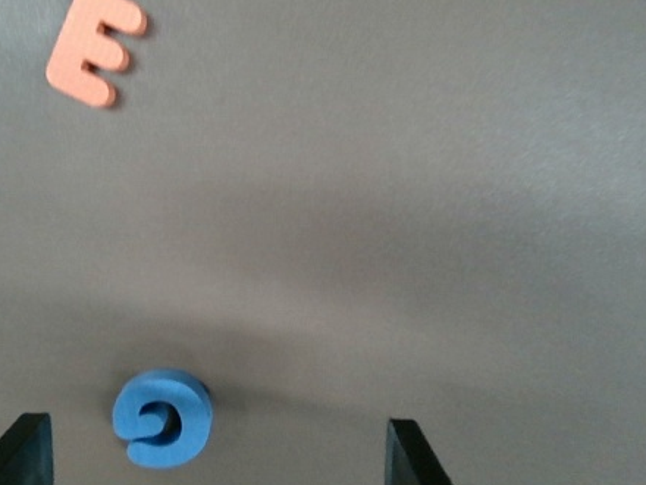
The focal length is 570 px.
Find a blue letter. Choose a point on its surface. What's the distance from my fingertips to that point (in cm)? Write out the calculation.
Where the fingertips would meet: at (219, 445), depth ≈ 16.4 cm
Blue letter: at (160, 415), depth ≈ 18.8 cm
Ahead = object depth − fingertip depth = 18.8 − 16.4 = 2.4 cm
Right of the fingertips ≈ -2.1 cm
Down from the fingertips ≈ -0.1 cm
Straight-line distance = √(ahead² + right² + down²) = √(2.4² + (-2.1)² + (-0.1)²) = 3.2 cm
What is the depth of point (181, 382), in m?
0.184
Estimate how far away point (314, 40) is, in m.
0.172
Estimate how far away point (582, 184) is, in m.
0.178
